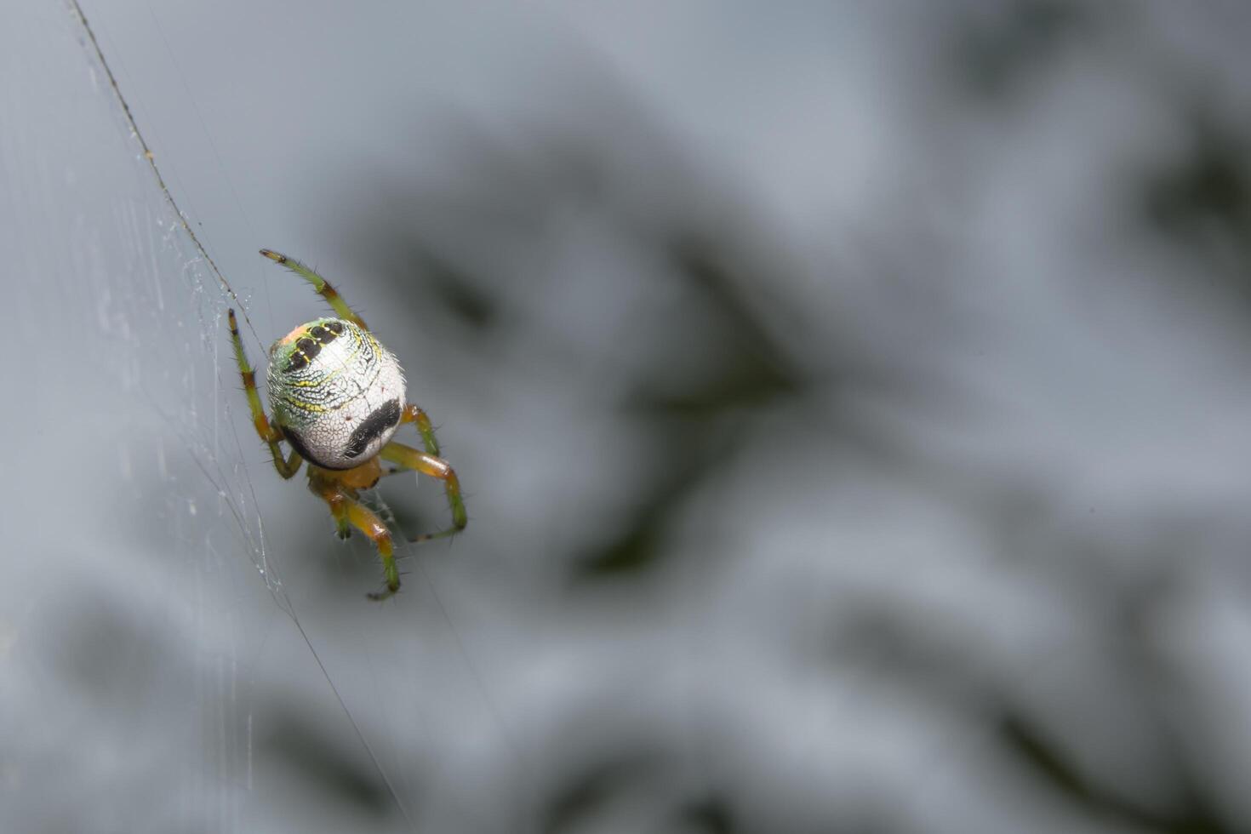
I'd like the real length of the orb weaver spider @ (343, 417), please.
0.015 m.

Let me know the depth of the orb weaver spider @ (343, 417).
0.066 m.

